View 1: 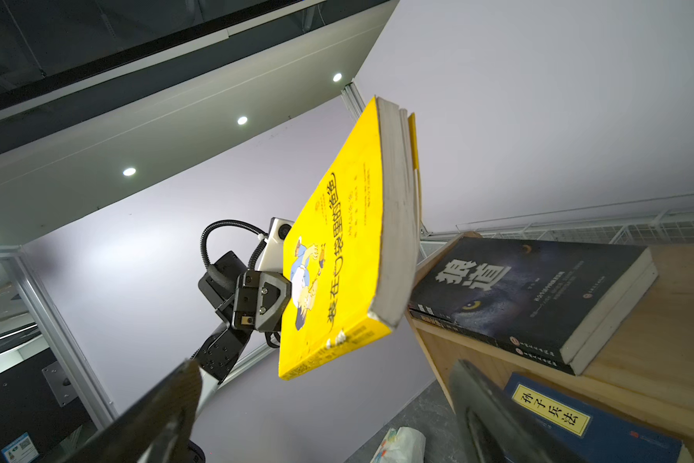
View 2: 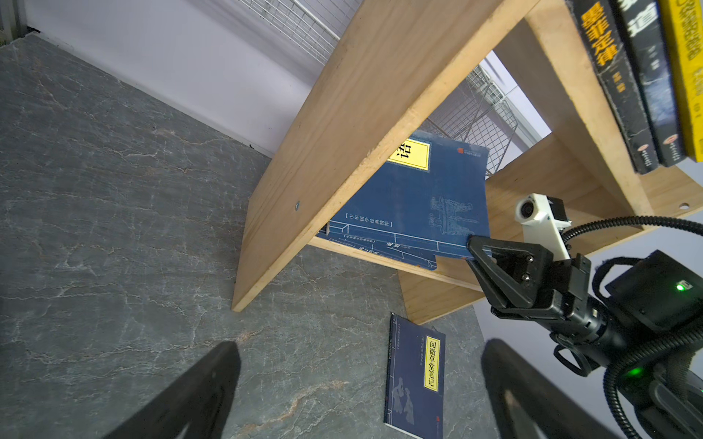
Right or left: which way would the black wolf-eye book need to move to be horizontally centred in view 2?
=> left
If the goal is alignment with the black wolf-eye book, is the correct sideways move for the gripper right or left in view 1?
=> right
